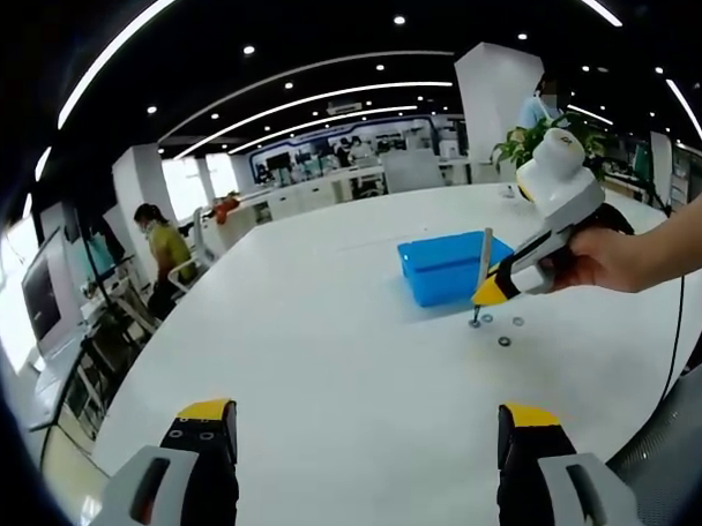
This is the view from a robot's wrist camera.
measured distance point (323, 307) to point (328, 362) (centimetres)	12.0
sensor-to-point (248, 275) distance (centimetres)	58.6
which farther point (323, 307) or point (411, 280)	point (323, 307)
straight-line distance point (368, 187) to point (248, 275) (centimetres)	443.3
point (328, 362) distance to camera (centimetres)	27.1
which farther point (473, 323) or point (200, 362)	point (200, 362)
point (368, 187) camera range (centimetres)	469.9
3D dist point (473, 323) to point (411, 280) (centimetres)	10.3
